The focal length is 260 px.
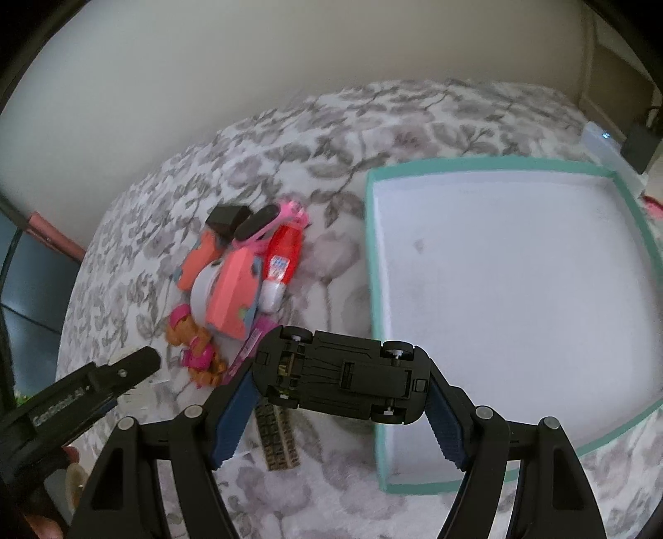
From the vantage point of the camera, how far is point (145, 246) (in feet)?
1.016

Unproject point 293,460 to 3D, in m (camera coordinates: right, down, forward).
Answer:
(-0.029, 0.115, 0.146)

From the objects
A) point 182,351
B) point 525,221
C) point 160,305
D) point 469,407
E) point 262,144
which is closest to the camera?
point 469,407

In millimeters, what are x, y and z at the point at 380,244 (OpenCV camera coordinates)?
(34, -37, 193)

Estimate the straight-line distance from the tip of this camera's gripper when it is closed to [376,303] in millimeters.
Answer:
43

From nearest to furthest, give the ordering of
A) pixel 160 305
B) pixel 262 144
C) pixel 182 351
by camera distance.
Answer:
pixel 182 351
pixel 160 305
pixel 262 144

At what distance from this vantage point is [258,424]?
156mm

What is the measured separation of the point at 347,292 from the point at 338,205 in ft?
0.290

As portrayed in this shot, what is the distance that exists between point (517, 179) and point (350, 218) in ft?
0.537

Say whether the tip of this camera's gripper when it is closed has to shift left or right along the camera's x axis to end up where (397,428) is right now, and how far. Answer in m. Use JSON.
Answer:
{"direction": "right", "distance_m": 0.038}

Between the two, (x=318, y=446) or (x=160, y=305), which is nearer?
(x=318, y=446)

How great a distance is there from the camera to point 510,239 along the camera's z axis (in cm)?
16.2

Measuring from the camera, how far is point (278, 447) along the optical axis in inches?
5.78

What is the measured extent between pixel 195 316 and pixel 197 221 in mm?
174

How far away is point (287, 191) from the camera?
255 mm

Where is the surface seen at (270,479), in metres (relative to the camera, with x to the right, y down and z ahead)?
(-0.050, 0.142, 0.150)

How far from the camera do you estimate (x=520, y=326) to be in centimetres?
13.9

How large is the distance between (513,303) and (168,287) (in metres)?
0.349

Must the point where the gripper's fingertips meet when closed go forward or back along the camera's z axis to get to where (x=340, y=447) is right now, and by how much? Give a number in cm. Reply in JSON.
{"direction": "forward", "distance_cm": 2.0}

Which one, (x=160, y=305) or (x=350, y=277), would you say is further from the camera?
(x=160, y=305)

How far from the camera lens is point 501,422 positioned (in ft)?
0.204

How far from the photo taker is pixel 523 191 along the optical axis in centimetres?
17.1

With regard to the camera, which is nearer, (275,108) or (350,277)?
(350,277)

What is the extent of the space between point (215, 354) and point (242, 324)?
45mm

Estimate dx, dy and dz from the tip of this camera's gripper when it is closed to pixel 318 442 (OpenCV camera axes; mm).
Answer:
(-13, 67, 25)

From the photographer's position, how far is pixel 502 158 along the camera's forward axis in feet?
0.524

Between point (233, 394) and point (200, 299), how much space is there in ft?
0.402
